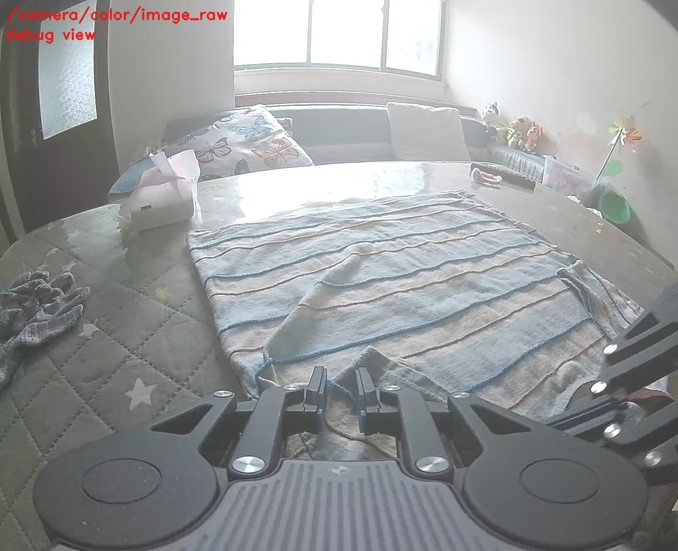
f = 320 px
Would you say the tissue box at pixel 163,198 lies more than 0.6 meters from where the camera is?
no
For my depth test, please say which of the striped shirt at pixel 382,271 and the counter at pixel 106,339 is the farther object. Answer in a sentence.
Between the striped shirt at pixel 382,271 and the counter at pixel 106,339, the one lying at greater depth is the striped shirt.
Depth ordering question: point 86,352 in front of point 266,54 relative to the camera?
yes
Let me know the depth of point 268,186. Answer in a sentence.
Point 268,186 has a depth from the camera of 0.479 meters.
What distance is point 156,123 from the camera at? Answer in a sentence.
Relative to the camera, point 156,123 sits at a depth of 1.424 meters.
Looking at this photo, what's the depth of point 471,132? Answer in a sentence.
Looking through the camera, point 471,132 is about 2.070 meters away.
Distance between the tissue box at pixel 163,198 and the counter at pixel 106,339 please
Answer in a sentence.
In the real scene, the tissue box at pixel 163,198 and the counter at pixel 106,339 are separated by 0.211 meters, point to point.
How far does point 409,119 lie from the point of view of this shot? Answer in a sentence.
In this image, the depth of point 409,119 is roughly 1.824 meters.
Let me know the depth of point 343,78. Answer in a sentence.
Point 343,78 has a depth from the camera of 2.220 meters.
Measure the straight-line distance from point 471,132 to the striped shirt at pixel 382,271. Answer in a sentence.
The estimated distance from the striped shirt at pixel 382,271 to point 471,132 is 2.389 meters.
